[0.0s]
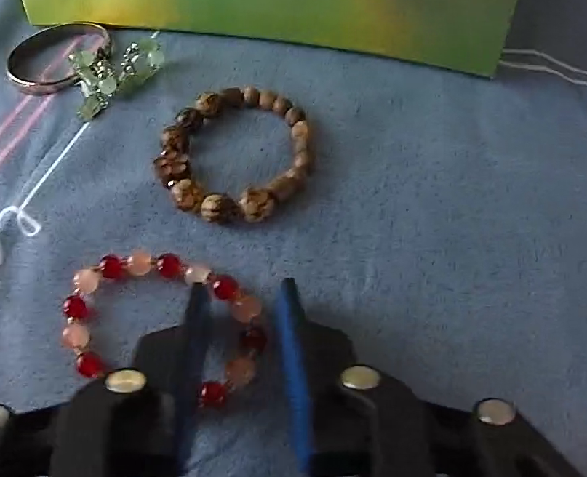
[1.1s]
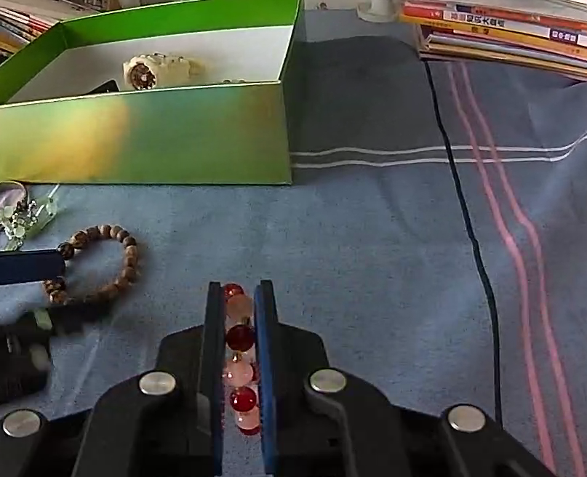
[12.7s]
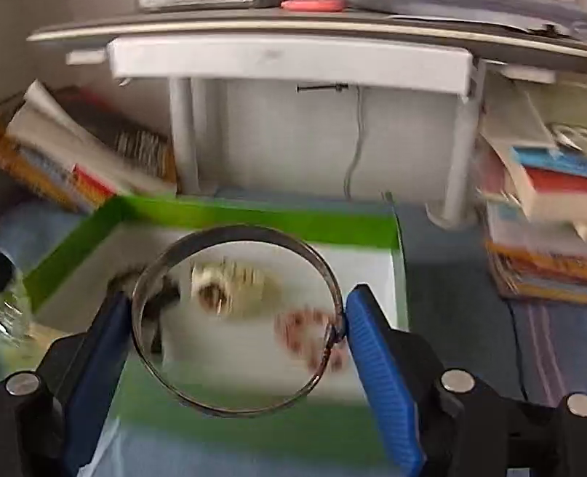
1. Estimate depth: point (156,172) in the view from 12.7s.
52.2 centimeters
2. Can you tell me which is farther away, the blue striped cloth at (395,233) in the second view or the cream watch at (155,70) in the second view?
the cream watch
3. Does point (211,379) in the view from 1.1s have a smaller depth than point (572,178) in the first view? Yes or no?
yes
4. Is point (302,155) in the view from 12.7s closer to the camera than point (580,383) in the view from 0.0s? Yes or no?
no
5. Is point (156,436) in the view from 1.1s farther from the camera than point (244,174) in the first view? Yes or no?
no
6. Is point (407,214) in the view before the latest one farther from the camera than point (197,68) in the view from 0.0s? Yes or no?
yes
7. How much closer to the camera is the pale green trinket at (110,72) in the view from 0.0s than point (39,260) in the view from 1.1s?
3.1 centimeters
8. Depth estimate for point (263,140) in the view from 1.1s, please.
26.1 centimeters
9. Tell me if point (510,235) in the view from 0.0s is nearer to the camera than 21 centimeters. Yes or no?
yes
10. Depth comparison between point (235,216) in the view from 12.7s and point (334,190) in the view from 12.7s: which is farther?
point (334,190) in the view from 12.7s
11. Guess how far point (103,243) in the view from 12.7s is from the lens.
40.2 centimeters
